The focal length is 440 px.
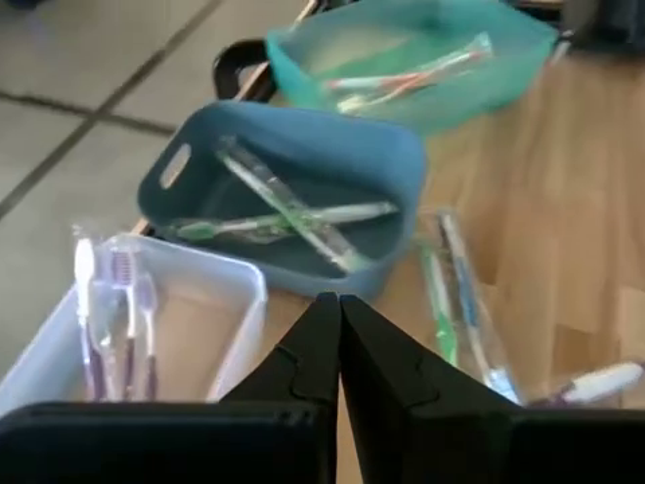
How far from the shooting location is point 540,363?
312 mm

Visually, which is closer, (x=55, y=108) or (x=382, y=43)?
(x=382, y=43)

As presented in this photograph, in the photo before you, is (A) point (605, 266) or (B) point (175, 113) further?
(B) point (175, 113)

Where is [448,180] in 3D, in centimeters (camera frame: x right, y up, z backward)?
(12.0, 5.9, -42.5)

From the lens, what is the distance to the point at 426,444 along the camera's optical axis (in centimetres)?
5.3

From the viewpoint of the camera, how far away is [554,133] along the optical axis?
46.1 cm

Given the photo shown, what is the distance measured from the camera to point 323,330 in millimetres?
84

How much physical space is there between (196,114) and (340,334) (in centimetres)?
33.5

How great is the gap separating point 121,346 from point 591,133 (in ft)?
1.576

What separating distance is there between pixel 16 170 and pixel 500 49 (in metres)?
1.975

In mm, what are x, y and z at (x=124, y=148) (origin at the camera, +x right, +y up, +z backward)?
(-858, 404, -1830)

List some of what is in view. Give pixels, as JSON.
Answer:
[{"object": "clear plastic bin", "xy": [180, 323]}]

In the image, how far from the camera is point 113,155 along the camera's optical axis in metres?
1.807

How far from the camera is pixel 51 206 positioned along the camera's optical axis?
5.346 feet

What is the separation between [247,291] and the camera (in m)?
0.313

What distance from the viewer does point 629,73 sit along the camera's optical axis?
0.519m

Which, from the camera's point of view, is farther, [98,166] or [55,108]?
[55,108]

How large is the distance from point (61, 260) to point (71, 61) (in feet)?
4.728
